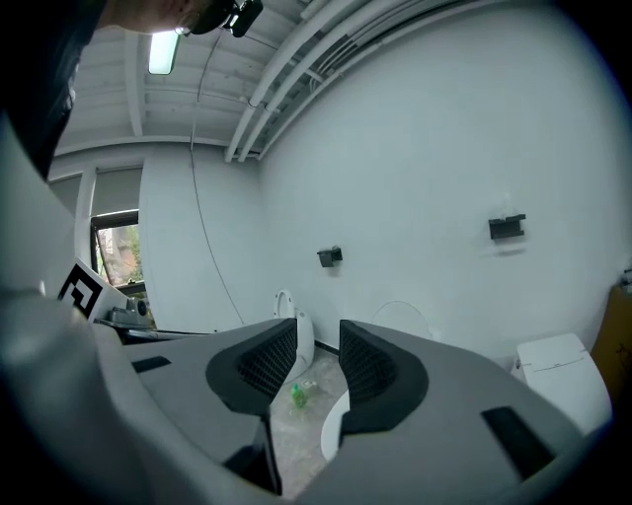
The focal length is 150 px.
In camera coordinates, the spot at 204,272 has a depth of 141.2 cm.
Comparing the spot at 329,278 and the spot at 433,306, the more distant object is the spot at 329,278.
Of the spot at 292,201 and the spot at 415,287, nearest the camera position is the spot at 415,287.
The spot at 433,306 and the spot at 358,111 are 137.9 cm apart.
